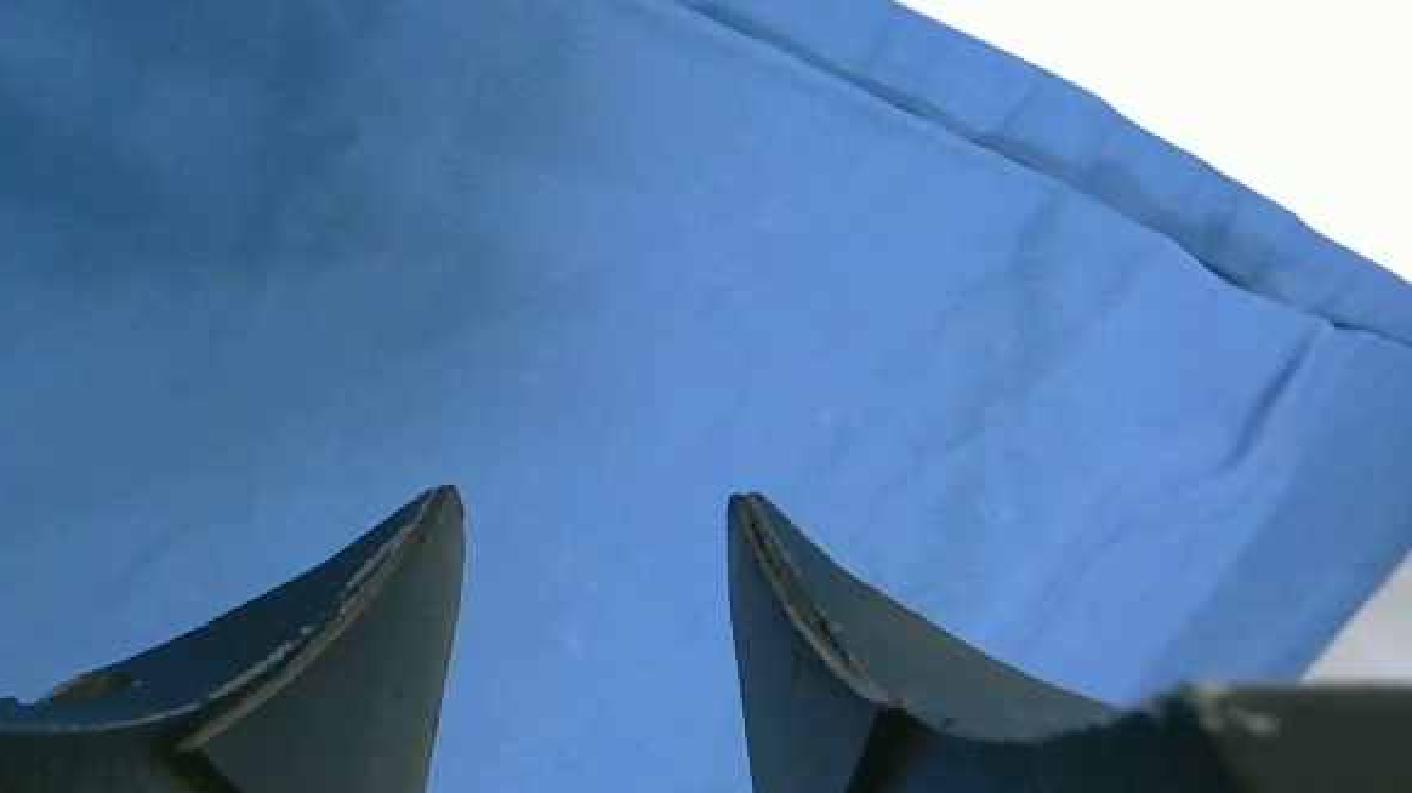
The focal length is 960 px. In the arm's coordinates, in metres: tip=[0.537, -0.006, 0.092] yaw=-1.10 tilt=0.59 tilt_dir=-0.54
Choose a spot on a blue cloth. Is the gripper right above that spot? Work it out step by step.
Blue cloth: pixel (336, 158)
Spot straight below the gripper: (449, 323)
Gap right in the picture ≈ -0.018 m
Gap up in the picture ≈ 0.039 m
Picture right, in the arm's axes = (cos(yaw), sin(yaw)) = (cos(-1.10), sin(-1.10)) = (0.454, -0.891)
Picture up, in the arm's axes = (-sin(yaw), cos(yaw)) = (0.891, 0.454)
Move = gap right × picture right + gap up × picture up = -0.018 × (0.454, -0.891) + 0.039 × (0.891, 0.454) = (0.027, 0.034) m
New position = tip + move = (0.537, -0.006) + (0.027, 0.034) = (0.564, 0.028) m
Distance to move = √(0.027² + 0.034²) = 0.043 m
Lined up (within 0.02 m)? 0.043 ≥ 0.02, so no
